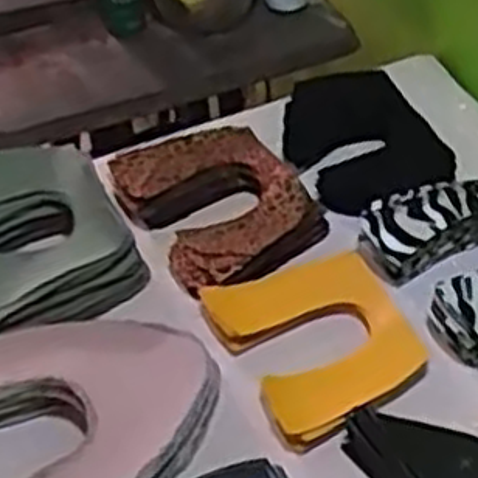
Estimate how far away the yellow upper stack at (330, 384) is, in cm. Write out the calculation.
Endpoints: (208, 287), (310, 447)
Actual size ≈ 14.0 cm
Size in pixels = √((310 − 208)² + (447 − 287)²) = 190 px
Focal length ≈ 1040 px
Depth = focal length × actual size / size in pixels = 1040 × 14.0 / 190 = 76.6 cm
